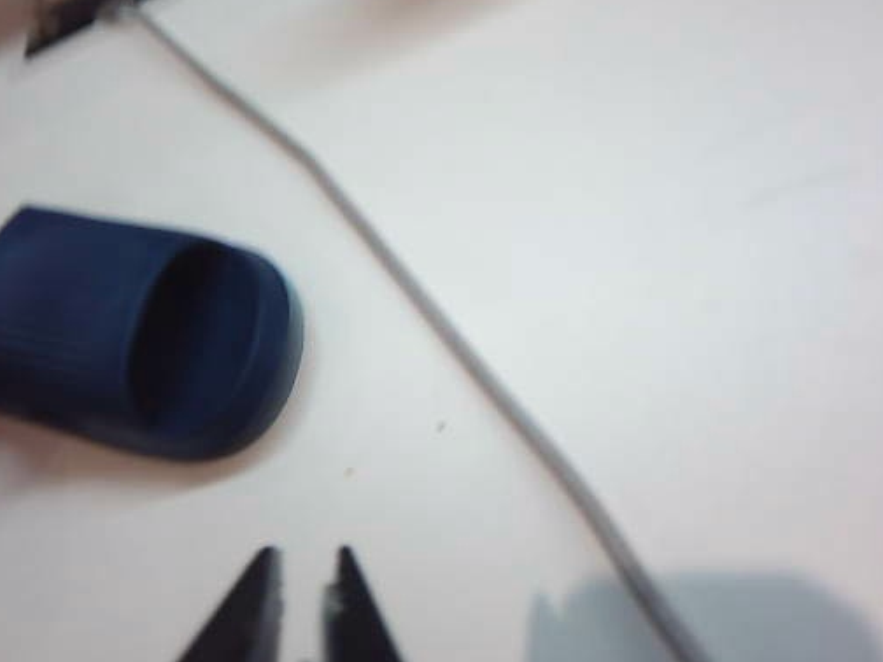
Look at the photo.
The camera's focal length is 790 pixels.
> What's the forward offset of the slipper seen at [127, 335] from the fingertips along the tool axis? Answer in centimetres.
20.3 centimetres
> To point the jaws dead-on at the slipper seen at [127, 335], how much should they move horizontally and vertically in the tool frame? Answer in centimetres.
left by 10.2 centimetres, down by 12.2 centimetres
